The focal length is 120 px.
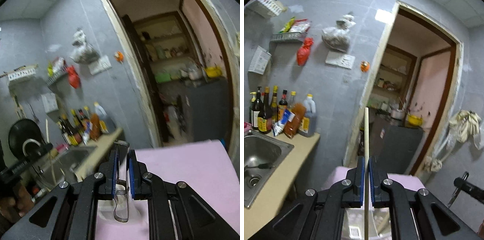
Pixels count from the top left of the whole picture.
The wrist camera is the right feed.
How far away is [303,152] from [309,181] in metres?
0.535

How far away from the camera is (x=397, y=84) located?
2.055 m

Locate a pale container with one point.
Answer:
(356, 231)

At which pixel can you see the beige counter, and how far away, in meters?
[279, 185], 0.267 meters

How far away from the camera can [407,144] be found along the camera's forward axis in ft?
4.178

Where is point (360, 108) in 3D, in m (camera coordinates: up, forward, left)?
(0.076, 0.753, 0.022)

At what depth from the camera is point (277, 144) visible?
46.3 centimetres

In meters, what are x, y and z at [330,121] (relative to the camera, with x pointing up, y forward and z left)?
(-0.007, 0.744, 0.224)

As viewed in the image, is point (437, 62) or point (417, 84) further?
point (417, 84)

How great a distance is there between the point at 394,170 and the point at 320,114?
1130mm

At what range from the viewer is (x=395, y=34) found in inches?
64.85

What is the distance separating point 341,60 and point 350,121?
0.400 metres

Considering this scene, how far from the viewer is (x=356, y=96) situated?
728mm

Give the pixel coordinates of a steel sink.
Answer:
[252, 149]

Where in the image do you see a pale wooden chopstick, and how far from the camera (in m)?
(366, 130), 0.151 m

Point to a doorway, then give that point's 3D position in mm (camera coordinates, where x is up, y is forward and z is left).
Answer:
(421, 102), at (273, 1546, -830)

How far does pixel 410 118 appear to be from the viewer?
138.5 cm

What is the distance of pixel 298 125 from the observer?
612mm

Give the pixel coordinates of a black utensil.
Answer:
(260, 166)

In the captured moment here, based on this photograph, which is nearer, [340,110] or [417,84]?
[340,110]

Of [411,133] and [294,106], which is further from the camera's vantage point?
[411,133]

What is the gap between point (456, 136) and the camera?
68.9 cm

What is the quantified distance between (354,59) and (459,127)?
903 millimetres
